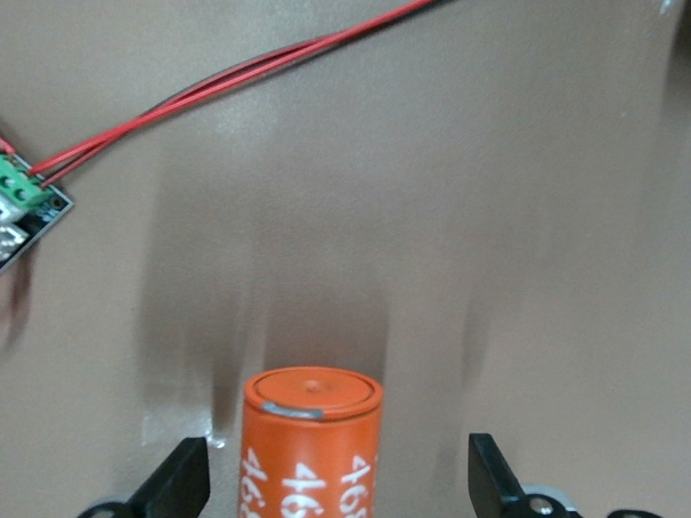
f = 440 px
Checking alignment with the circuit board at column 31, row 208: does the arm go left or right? left
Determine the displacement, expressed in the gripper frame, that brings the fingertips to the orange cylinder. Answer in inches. 0.2in to the left, then 0.8in up, then 1.5in back
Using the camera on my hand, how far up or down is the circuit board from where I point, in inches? 3.4in up
